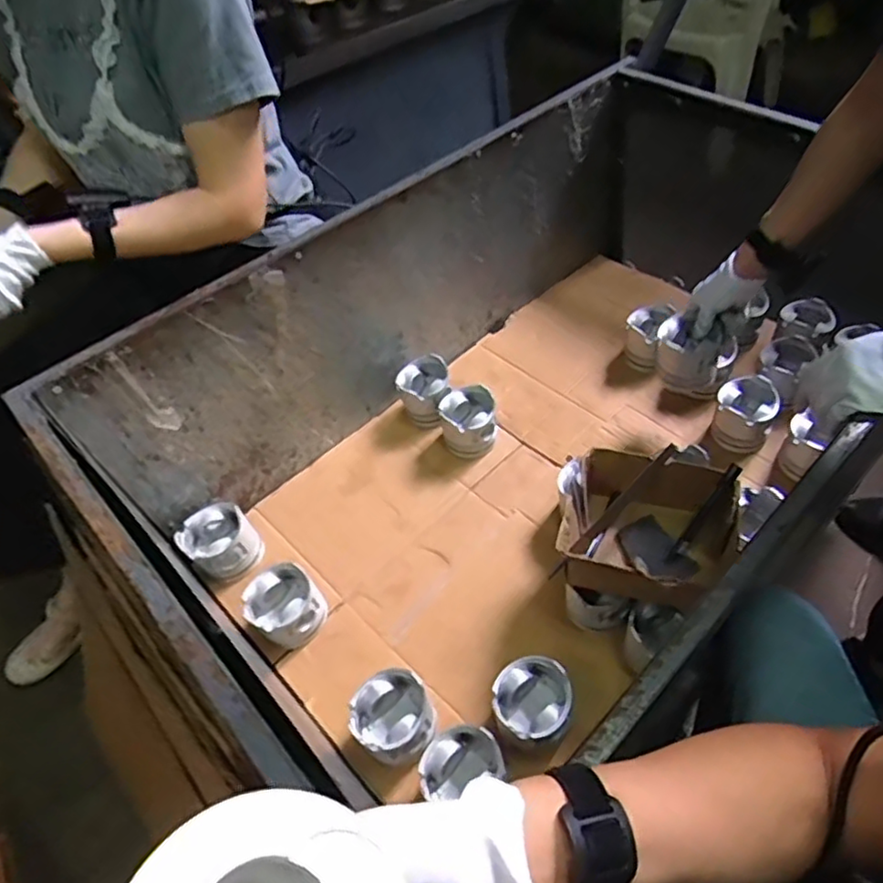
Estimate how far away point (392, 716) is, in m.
0.757
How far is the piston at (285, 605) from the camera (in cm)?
89.9
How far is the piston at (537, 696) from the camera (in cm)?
79.2
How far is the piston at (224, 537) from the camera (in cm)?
97.5
